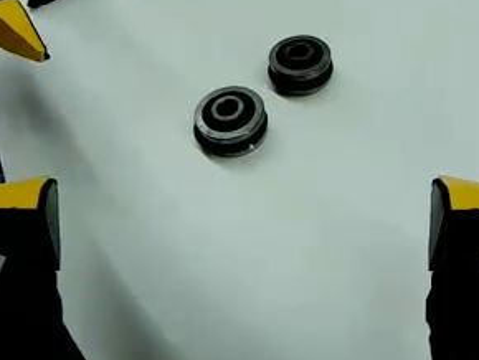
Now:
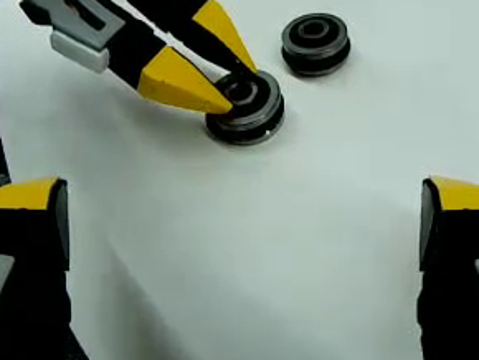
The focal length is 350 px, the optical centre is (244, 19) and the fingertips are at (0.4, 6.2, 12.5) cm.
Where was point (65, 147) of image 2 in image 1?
[57, 148]
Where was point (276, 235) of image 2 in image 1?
[258, 242]
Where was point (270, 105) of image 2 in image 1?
[255, 122]
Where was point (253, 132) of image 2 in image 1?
[237, 146]
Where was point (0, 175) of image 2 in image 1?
out of view
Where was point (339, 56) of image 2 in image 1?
[322, 78]
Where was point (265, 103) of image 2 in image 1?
[249, 119]
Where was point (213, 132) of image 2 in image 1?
[200, 144]
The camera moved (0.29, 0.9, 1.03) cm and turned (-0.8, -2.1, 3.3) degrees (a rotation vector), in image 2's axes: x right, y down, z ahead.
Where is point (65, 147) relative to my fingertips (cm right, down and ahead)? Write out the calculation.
In image 1: (57, 148)
Lens distortion: too large to triangulate
Estimated depth ≈ 19.9 cm
Right of the camera ≈ -11.9 cm
Down from the camera ≈ 8.5 cm
Offset = (right, down, depth) − fingertips = (-11.9, 8.5, 19.9) − (0.4, 6.2, 12.5) = (-12.3, 2.3, 7.4) cm
Between the fingers? no
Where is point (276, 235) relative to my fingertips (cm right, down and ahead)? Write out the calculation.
In image 1: (258, 242)
Lens distortion: too large to triangulate
Estimated depth ≈ 13.1 cm
Right of the camera ≈ 1.4 cm
Down from the camera ≈ 9.4 cm
Offset = (right, down, depth) − fingertips = (1.4, 9.4, 13.1) − (0.4, 6.2, 12.5) = (1.0, 3.2, 0.6) cm
Between the fingers? no
